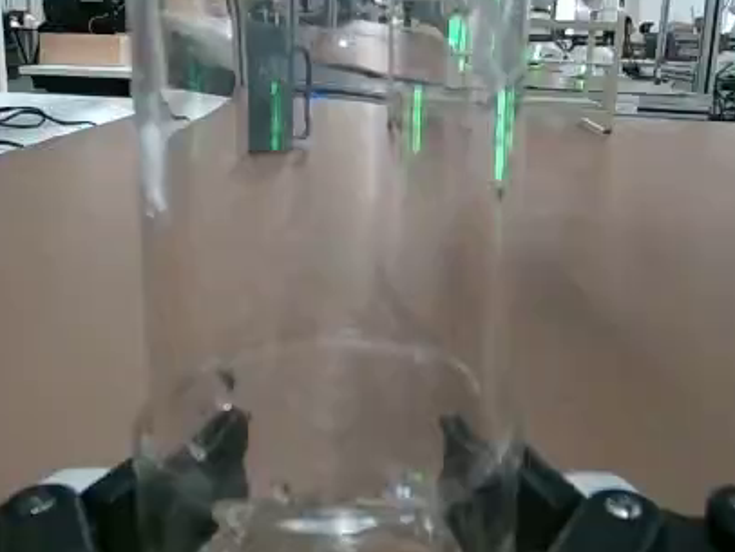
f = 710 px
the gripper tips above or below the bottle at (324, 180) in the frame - below
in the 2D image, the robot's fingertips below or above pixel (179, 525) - above
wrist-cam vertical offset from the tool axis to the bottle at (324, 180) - up by 6.0 cm
